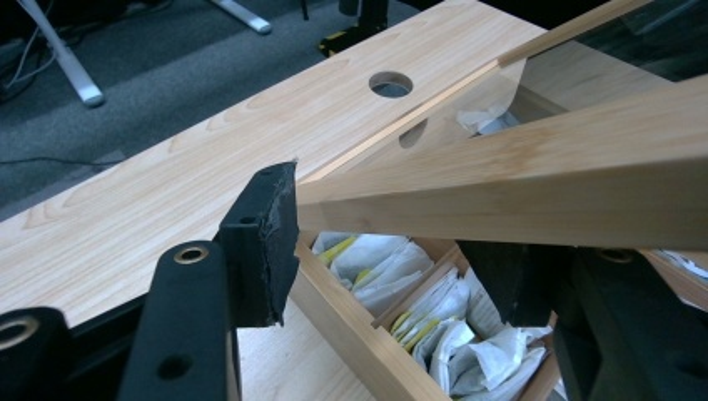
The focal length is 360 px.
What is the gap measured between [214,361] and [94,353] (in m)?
0.032

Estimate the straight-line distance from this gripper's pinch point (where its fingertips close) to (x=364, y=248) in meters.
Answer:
0.117

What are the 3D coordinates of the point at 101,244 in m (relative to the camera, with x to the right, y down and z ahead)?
(-0.193, 0.033, 0.274)

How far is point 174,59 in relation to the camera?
155.7 cm

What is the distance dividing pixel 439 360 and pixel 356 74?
33.2 cm

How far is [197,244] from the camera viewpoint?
7.8 cm

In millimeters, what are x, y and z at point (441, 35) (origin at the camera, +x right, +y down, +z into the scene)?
(115, -216, 474)

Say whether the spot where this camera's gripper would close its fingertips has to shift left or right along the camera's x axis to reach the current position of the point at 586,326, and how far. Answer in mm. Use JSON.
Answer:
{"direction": "right", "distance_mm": 34}

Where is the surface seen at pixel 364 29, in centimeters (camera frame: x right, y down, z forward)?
(4.5, -71.2, 150.0)

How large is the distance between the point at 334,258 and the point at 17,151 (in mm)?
1498

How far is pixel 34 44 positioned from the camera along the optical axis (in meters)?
1.504

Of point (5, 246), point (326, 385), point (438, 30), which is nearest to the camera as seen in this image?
point (326, 385)

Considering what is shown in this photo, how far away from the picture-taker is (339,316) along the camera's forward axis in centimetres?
17.6

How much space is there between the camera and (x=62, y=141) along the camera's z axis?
48.79 inches

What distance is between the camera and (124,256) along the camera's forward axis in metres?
0.269

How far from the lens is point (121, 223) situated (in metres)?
0.287

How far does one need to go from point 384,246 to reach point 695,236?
18.4cm

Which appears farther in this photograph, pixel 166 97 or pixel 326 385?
pixel 166 97

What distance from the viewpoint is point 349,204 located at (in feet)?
0.391

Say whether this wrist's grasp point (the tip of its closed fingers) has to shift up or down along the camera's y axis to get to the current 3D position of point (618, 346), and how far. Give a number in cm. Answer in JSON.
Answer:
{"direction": "down", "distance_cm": 2.0}

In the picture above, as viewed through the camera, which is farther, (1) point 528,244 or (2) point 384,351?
(2) point 384,351

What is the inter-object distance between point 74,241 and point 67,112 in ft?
4.580

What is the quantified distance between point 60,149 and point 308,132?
4.207ft

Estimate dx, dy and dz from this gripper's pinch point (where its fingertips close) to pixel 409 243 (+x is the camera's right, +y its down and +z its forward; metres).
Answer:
(0.025, 0.024, 0.113)

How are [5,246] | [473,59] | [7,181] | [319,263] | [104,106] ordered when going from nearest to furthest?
[319,263]
[5,246]
[473,59]
[7,181]
[104,106]

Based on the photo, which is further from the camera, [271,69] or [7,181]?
[271,69]

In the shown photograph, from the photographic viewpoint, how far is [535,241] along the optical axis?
0.217ft
